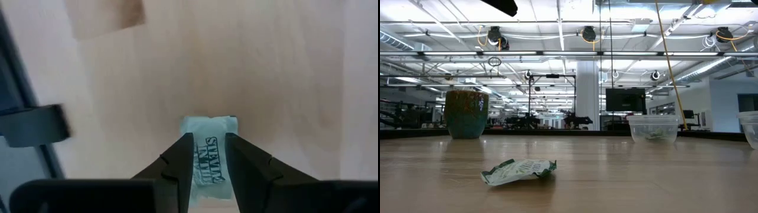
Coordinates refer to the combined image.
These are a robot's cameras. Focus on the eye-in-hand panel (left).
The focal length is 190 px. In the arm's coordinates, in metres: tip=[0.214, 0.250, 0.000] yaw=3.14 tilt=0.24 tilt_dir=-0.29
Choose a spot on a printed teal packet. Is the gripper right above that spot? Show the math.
Printed teal packet: pixel (208, 133)
Where the gripper would land: (209, 138)
Gap right in the image ≈ -0.001 m
Gap up in the image ≈ 0.003 m
Image right, in the arm's axes = (cos(yaw), sin(yaw)) = (cos(3.14), sin(3.14)) = (-1.000, 0.002)
Image up, in the arm's axes = (-sin(yaw), cos(yaw)) = (-0.002, -1.000)
Move = gap right * image right + gap up * image up = -0.001 * (-1.000, 0.002) + 0.003 * (-0.002, -1.000) = (0.001, -0.003) m
Target = tip + move = (0.214, 0.250) + (0.001, -0.003) = (0.215, 0.247) m
Length of the move = sqrt(0.001^2 + (-0.003)^2) = 0.003 m
Lined up (within 0.02 m)? 0.003 < 0.02, so yes
